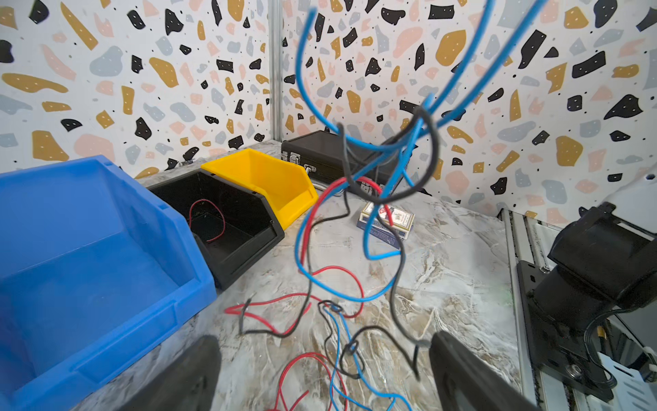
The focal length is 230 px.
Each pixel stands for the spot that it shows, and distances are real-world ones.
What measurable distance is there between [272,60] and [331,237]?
1.971ft

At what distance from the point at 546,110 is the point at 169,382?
0.687 meters

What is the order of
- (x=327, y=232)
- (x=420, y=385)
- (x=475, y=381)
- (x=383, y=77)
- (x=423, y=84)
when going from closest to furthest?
1. (x=475, y=381)
2. (x=420, y=385)
3. (x=327, y=232)
4. (x=423, y=84)
5. (x=383, y=77)

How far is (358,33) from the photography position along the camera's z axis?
0.591 m

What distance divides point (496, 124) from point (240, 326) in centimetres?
62.9

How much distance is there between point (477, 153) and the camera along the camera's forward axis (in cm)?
55.8

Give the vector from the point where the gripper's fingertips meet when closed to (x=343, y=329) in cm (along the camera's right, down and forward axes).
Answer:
(2.2, 8.0, 18.0)

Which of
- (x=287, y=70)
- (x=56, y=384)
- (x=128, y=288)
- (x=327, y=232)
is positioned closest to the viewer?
(x=56, y=384)

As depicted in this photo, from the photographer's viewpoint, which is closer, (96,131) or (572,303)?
(572,303)

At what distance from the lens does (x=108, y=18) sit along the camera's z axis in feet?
1.325

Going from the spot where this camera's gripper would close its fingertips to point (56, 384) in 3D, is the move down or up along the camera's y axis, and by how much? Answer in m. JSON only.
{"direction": "down", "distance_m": 0.060}

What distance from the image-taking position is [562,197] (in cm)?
50.4

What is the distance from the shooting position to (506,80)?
0.483 m

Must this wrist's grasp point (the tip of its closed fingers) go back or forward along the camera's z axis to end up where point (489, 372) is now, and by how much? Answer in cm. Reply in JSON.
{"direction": "back", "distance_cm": 2.7}

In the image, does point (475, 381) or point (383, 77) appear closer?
point (475, 381)

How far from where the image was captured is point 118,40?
1.389 feet

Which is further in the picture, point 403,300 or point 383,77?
point 383,77

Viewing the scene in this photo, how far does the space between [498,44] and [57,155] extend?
2.821ft

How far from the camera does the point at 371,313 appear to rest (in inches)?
11.70

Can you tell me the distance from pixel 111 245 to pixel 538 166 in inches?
32.02

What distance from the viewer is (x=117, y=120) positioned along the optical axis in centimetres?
46.0

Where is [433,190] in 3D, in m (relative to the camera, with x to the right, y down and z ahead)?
(0.305, -0.059, 0.647)

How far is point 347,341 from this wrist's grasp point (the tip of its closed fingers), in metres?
0.192

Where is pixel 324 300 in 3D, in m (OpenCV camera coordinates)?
(0.000, 0.107, 0.304)

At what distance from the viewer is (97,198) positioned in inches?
12.32

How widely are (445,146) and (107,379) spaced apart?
0.693 metres

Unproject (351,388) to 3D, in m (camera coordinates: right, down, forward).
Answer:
(0.027, 0.162, 0.227)
